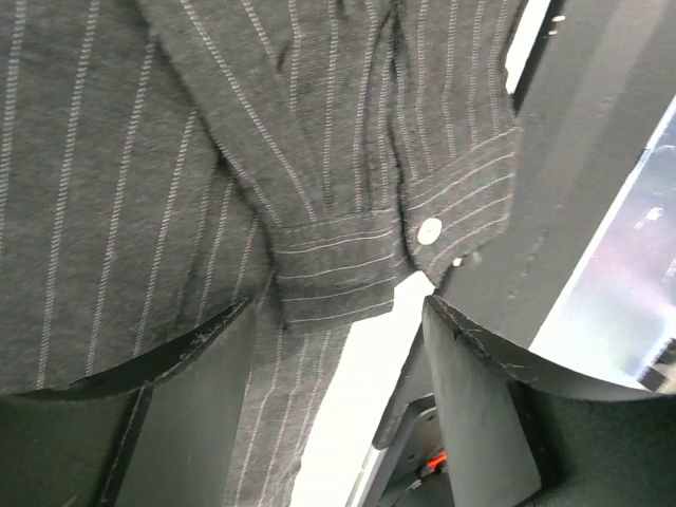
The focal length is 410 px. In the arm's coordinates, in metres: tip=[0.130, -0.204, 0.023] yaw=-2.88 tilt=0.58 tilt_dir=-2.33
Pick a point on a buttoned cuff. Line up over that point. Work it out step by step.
Buttoned cuff: at (349, 264)
Going straight down, the gripper lands at: (324, 284)
Gap right in the picture ≈ 0.011 m
Gap up in the picture ≈ 0.006 m
Picture right, in the arm's axes = (cos(yaw), sin(yaw)) = (cos(-2.88), sin(-2.88)) = (-0.966, -0.259)
Picture up, in the arm's axes = (-sin(yaw), cos(yaw)) = (0.259, -0.966)
Move = gap right · picture right + gap up · picture up = 0.011 · (-0.966, -0.259) + 0.006 · (0.259, -0.966) = (-0.009, -0.009) m
Target = tip + move = (0.130, -0.204) + (-0.009, -0.009) = (0.121, -0.213) m
Length of the move = √((-0.009)² + (-0.009)²) = 0.013 m
Lined up before the move (within 0.02 m)? 0.013 < 0.02, so yes
